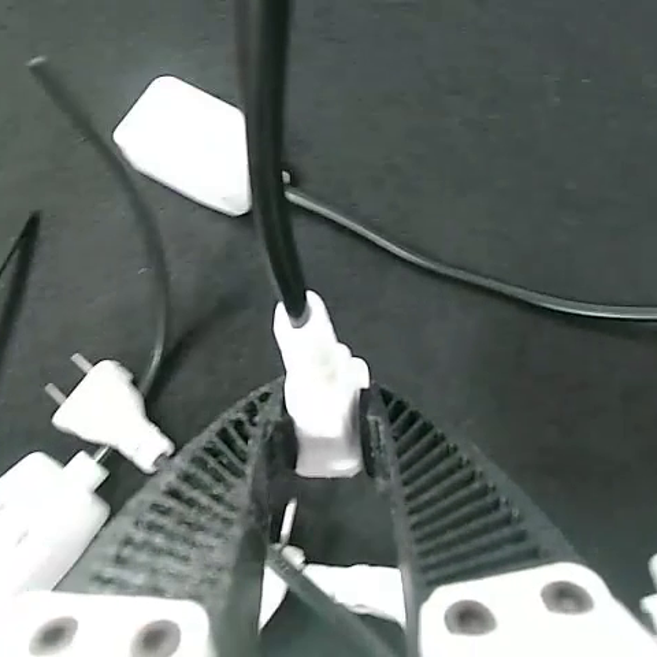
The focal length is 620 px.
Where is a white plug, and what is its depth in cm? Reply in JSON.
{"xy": [103, 411], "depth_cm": 19.7}
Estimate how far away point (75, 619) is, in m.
0.07
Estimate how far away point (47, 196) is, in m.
0.24
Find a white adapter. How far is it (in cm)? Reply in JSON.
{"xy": [25, 533], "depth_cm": 17.8}
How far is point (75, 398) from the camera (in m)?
0.20
